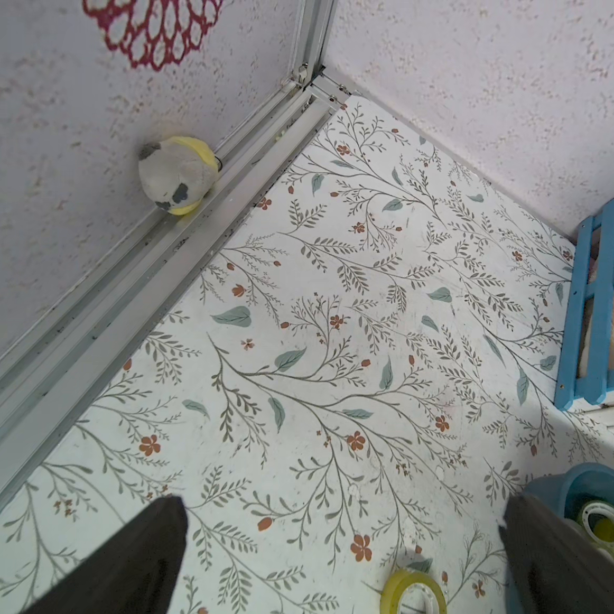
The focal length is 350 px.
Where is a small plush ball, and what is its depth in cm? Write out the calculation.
Location: (176, 173)
Endpoints: (151, 200), (198, 139)
Apparent span = sqrt((198 - 151)**2 + (200 - 139)**2) = 77 px
True span ~ 7.1 cm
Distance = focal length * true span / apparent span = 350 * 7.1 / 77 = 32.3 cm
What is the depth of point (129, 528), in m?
0.08
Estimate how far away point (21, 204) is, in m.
0.24
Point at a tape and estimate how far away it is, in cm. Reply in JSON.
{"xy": [412, 603], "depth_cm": 27.6}
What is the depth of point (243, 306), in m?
0.32
